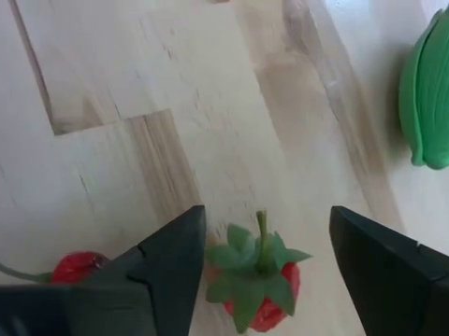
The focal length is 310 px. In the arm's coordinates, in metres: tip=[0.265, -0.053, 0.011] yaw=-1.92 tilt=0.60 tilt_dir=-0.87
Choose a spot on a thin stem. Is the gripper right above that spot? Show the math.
Thin stem: pixel (19, 274)
Going straight down, the gripper lands at: (247, 218)
Offset right in the image: about -0.085 m
Offset up in the image: about -0.019 m
Image right, in the arm's axes = (cos(yaw), sin(yaw)) = (cos(-1.92), sin(-1.92)) = (-0.342, -0.940)
Image up, in the arm's axes = (-sin(yaw), cos(yaw)) = (0.940, -0.342)
Move = offset right * image right + offset up * image up = -0.085 * (-0.342, -0.940) + (-0.019) * (0.940, -0.342) = (0.011, 0.086) m
Target = tip + move = (0.265, -0.053) + (0.011, 0.086) = (0.276, 0.033) m
Distance to move = sqrt(0.011^2 + 0.086^2) = 0.087 m
Lined up (within 0.02 m)? 0.087 >= 0.02, so no
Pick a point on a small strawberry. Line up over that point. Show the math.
Small strawberry: pixel (255, 285)
Going straight down, the gripper lands at: (247, 218)
Offset right in the image: about -0.004 m
Offset up in the image: about -0.023 m
Image right, in the arm's axes = (cos(yaw), sin(yaw)) = (cos(-1.92), sin(-1.92)) = (-0.342, -0.940)
Image up, in the arm's axes = (-sin(yaw), cos(yaw)) = (0.940, -0.342)
Move = offset right * image right + offset up * image up = -0.004 * (-0.342, -0.940) + (-0.023) * (0.940, -0.342) = (-0.020, 0.012) m
Target = tip + move = (0.265, -0.053) + (-0.020, 0.012) = (0.245, -0.041) m
Distance to move = sqrt((-0.020)^2 + 0.012^2) = 0.023 m
Already lined up (within 0.02 m)? 0.023 >= 0.02, so no
